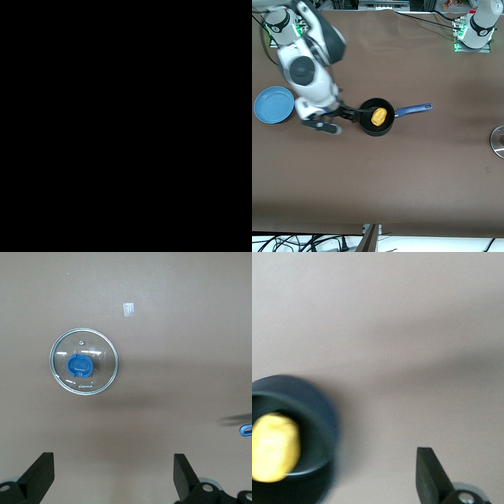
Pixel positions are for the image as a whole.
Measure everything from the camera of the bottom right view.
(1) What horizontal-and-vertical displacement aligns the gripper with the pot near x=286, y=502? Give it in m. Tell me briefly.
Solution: Approximately 0.069 m left and 0.165 m down.
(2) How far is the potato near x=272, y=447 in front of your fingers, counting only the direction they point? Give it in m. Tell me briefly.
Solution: Roughly 0.182 m.
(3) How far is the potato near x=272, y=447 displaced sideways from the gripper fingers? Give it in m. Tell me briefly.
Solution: 0.078 m left or so.
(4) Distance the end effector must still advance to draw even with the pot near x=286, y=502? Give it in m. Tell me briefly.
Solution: 0.200 m in the pointing direction.
